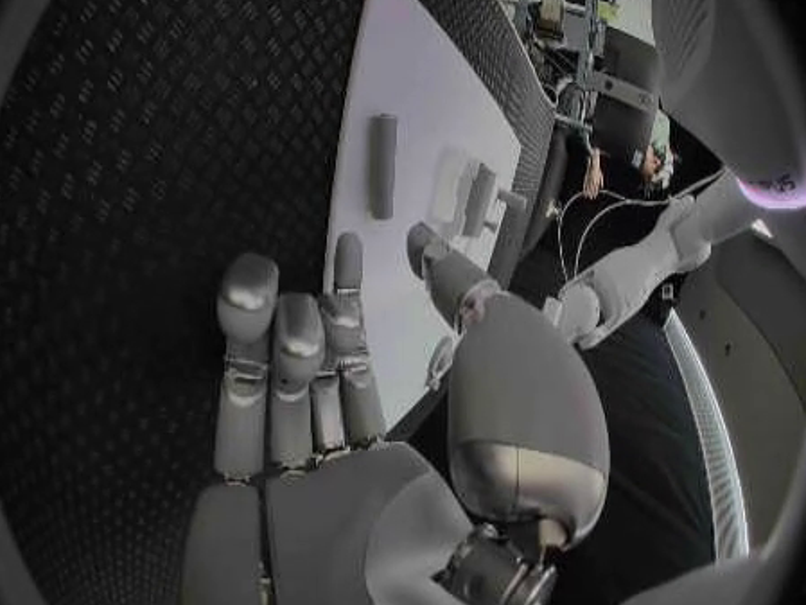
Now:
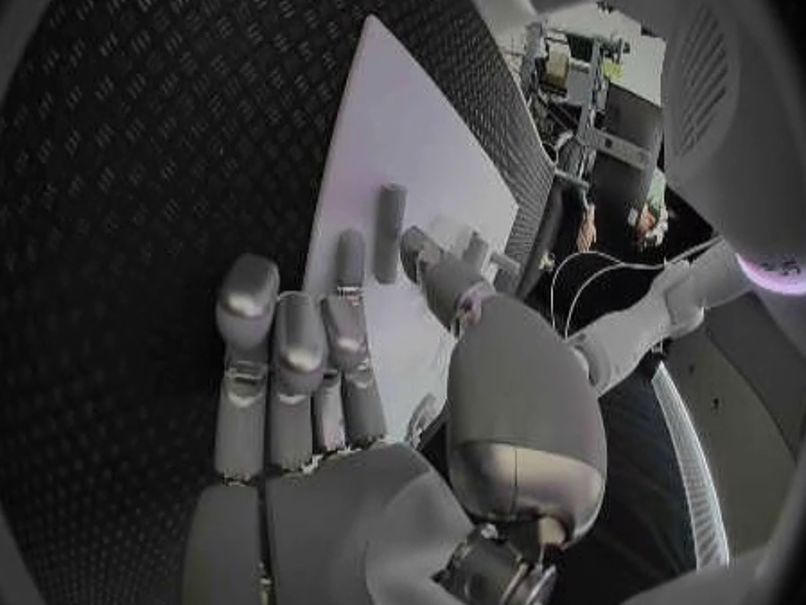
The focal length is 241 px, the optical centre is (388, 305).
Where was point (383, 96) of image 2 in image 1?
[391, 37]
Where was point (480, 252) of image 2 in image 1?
[487, 185]
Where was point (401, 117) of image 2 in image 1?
[408, 56]
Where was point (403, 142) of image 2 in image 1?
[411, 79]
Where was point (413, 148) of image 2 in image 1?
[420, 84]
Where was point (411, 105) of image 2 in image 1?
[416, 45]
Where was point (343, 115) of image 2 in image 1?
[359, 54]
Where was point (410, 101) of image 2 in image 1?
[414, 41]
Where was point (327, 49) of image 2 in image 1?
out of view
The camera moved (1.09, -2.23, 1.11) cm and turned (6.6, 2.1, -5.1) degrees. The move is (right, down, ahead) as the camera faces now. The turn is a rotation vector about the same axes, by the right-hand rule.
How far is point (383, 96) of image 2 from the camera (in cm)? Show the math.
In image 1: (391, 37)
Lens distortion: too large to triangulate
Depth by eye ≈ 11.2 cm
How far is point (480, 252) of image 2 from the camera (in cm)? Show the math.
In image 1: (487, 185)
Lens distortion: too large to triangulate
Depth by eye ≈ 21.7 cm
